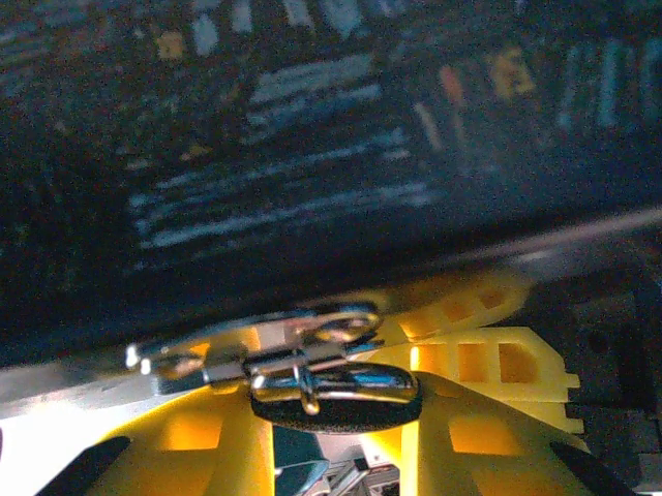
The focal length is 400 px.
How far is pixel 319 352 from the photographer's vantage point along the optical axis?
0.070 metres

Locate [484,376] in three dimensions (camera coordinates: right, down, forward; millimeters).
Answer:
(40, 34, 104)

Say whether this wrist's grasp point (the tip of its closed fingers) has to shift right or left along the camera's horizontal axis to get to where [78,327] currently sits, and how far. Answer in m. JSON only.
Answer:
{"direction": "left", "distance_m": 0.035}

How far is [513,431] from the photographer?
2.55 inches

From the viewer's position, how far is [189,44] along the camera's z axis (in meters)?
0.052

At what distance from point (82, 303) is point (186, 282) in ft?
0.045

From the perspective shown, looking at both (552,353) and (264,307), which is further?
(552,353)

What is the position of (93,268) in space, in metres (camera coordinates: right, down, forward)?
(-0.031, 0.003, 0.053)

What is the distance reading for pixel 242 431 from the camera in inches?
2.64

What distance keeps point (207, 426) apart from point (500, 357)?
0.248 ft

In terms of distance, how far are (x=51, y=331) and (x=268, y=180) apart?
0.115 ft

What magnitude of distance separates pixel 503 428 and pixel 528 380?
0.044 m

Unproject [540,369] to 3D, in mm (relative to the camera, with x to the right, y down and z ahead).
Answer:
(54, 31, 103)

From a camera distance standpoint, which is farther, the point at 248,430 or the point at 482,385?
the point at 482,385

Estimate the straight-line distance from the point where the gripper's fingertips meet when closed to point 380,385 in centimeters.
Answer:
2.2

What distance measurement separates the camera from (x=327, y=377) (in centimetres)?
7.3

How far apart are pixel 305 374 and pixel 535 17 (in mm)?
64

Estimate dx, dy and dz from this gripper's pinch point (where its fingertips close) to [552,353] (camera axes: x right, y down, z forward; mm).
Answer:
(57, -6, 13)

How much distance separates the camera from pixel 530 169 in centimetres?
5.1

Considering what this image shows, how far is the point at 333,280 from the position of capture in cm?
5.4

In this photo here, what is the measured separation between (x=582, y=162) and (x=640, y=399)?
0.271 ft

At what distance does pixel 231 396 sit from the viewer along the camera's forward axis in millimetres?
75

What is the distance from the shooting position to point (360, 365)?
0.075 meters

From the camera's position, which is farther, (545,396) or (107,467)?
(545,396)
